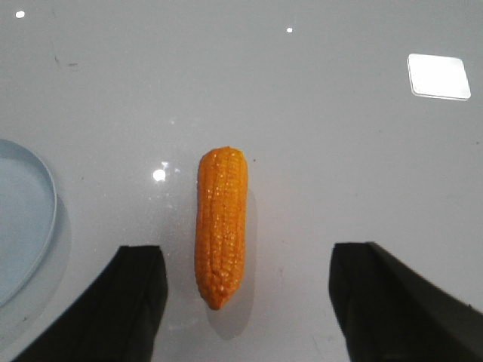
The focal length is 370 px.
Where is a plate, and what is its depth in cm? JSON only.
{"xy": [27, 188], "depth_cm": 34.2}
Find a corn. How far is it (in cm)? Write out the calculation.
Location: (222, 171)
Edge pixels: (217, 308), (224, 147)
Apparent size = √((224 − 217)² + (308 − 147)²) = 161 px
Physical size ≈ 13.0 cm
Distance from the camera = focal length × physical size ÷ apparent size = 370 × 13.0 ÷ 161 = 29.9 cm
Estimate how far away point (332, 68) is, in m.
0.433
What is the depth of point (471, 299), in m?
0.298
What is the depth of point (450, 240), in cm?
32.4
